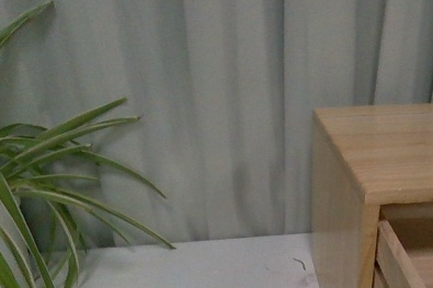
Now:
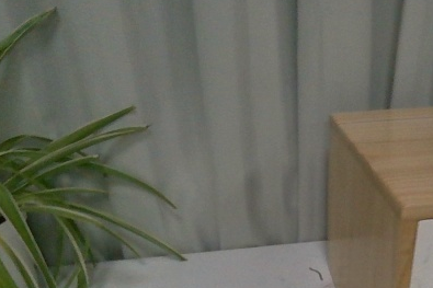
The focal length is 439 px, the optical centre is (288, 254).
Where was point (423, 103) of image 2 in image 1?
[406, 100]
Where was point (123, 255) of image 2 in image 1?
[114, 243]
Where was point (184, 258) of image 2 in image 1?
[173, 247]
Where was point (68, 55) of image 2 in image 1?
[63, 47]
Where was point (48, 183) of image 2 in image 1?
[42, 170]
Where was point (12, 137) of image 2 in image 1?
[9, 125]
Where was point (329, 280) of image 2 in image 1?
[311, 270]
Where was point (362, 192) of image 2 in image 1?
[336, 181]
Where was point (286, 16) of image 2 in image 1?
[273, 14]
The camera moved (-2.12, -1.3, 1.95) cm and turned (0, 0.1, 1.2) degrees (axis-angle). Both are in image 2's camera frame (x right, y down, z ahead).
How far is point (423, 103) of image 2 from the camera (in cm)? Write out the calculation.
Same point in image 1: (406, 100)
Lens distortion: small
Without the rotation = (406, 100) rotated by (0, -0.1, -1.2) degrees = (402, 98)
Disparity in x = 402 − 423 = -21 px
Pixels from centre = 402 − 288 = 114 px
Depth = (focal length × move right − pixels from centre × move ahead) / disparity = (439 × (-2.12) − 114 × 1.95) / (-21) = (-930.68 − 222.3) / (-21) = -1152.98 / (-21) = 54.9 cm
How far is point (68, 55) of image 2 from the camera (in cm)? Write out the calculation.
Same point in image 1: (63, 47)
Lens distortion: small
Without the rotation = (63, 47) rotated by (0, -0.1, -1.2) degrees = (58, 52)
Disparity in x = 58 − 68 = -10 px
Pixels from centre = 58 − 288 = -230 px
Depth = (focal length × move right − pixels from centre × move ahead) / disparity = (439 × (-2.12) − (-230) × 1.95) / (-10) = (-930.68 − (-448.5)) / (-10) = -482.18 / (-10) = 48.2 cm
